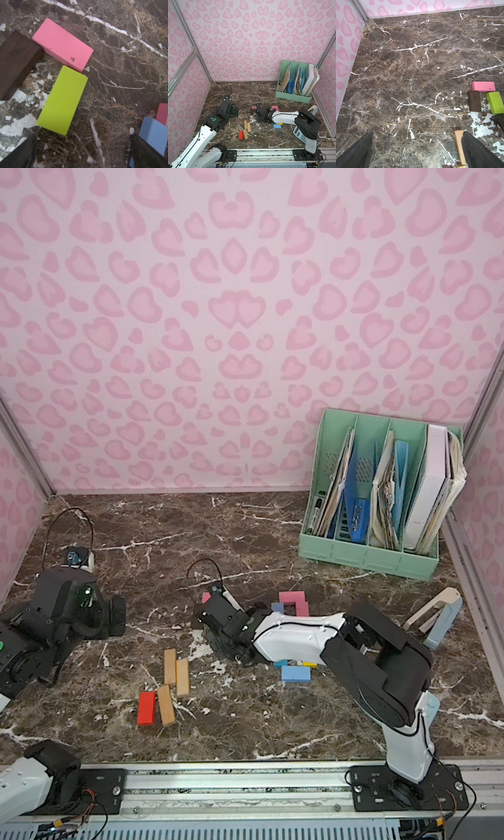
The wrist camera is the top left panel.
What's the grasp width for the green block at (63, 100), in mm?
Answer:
Around 30 millimeters across.
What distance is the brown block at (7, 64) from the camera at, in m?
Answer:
0.088 meters.
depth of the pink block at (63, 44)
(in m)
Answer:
0.103 meters from the camera.
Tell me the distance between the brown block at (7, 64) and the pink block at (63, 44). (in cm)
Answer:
Best guess: 5.6 centimeters.
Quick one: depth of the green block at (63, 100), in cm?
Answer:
Looks like 9.6 centimeters.
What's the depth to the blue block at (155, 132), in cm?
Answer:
11.5 centimeters from the camera.
